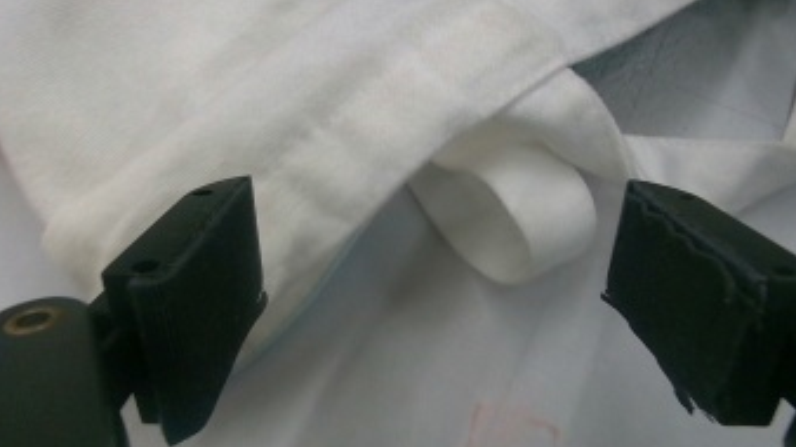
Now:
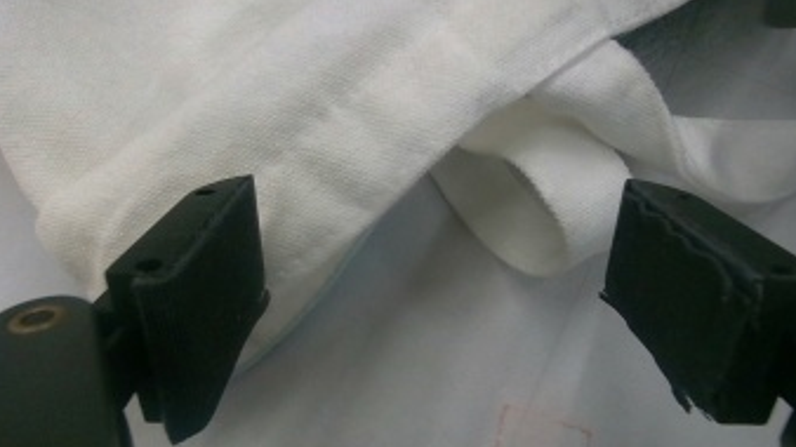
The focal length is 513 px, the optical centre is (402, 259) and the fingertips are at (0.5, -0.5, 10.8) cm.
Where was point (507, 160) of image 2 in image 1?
[476, 177]
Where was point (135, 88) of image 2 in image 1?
[136, 111]
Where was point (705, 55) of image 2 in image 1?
[668, 77]
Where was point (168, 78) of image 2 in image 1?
[166, 102]
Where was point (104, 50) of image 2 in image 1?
[108, 76]
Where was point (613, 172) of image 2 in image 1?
[573, 188]
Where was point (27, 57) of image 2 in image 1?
[37, 84]
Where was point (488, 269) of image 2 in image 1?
[463, 278]
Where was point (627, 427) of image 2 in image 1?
[592, 425]
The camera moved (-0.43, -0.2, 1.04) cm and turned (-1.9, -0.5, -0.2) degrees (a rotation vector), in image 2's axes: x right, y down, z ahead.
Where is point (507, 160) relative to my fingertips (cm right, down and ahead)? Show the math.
Same point in image 1: (476, 177)
Lens distortion: small
Corrected for the turn = (476, 177) rotated by (1.9, 0.5, 0.2) degrees = (481, 160)
Parallax in x = 481 − 507 = -26 px
Pixels from centre = 481 − 402 = 79 px
Depth = (focal length × move right − pixels from centre × move ahead) ÷ parallax = (513 × (-0.43) − 79 × 1.04) ÷ (-26) = (-220.59 − 82.16) ÷ (-26) = -302.75 ÷ (-26) = 11.6 cm
Right of the camera = (x − centre x) × depth ÷ focal length = (507 − 402) × 11.6 ÷ 513 = 2.4 cm
Down from the camera = (y − centre y) × depth ÷ focal length = (160 − 259) × 11.6 ÷ 513 = -2.2 cm
From the fingertips = (right, down, depth) − fingertips = (2.4, -2.2, 11.6) − (0.5, -0.5, 10.8) = (1.9, -1.7, 0.8) cm
Between the fingers? maybe
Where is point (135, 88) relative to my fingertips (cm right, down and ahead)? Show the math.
Same point in image 1: (136, 111)
Lens distortion: small
Corrected for the turn = (136, 111) rotated by (1.9, 0.5, 0.2) degrees = (140, 92)
Parallax in x = 140 − 135 = 5 px, too small to triangulate
Depth ≈ 12.8 cm
Right of the camera = (x − centre x) × depth ÷ focal length = (135 − 402) × 12.8 ÷ 513 = -6.7 cm
Down from the camera = (y − centre y) × depth ÷ focal length = (88 − 259) × 12.8 ÷ 513 = -4.3 cm
From the fingertips = (right, down, depth) − fingertips = (-6.7, -4.3, 12.8) − (0.5, -0.5, 10.8) = (-7.2, -3.8, 2.0) cm
Between the fingers? no
